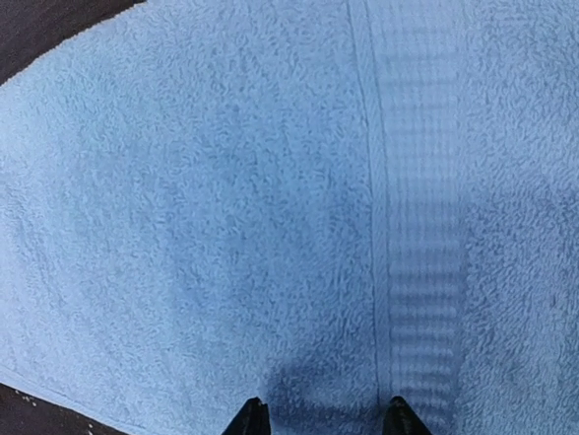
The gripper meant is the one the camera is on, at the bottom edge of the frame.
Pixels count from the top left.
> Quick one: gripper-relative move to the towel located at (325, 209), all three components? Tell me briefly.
Approximately 0.0 inches left, 2.3 inches up and 0.7 inches forward.
